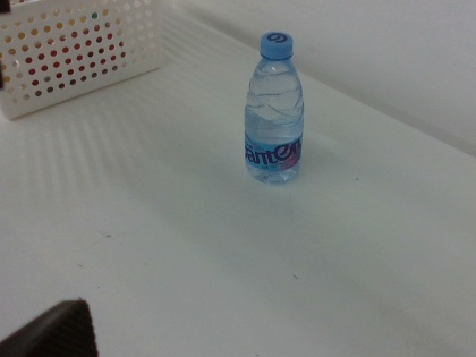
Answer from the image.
Prompt: Tell which is farther away: the bottle at (x=273, y=105) or the basket at (x=71, y=45).
A) the bottle B) the basket
Response: B) the basket

Prompt: How much does the bottle at (x=273, y=105) measure along its longest side?
A) 12 inches B) 6 inches
Response: B) 6 inches

Prompt: is the bottle at (x=273, y=105) over 4 inches wide
A) No B) Yes
Response: A) No

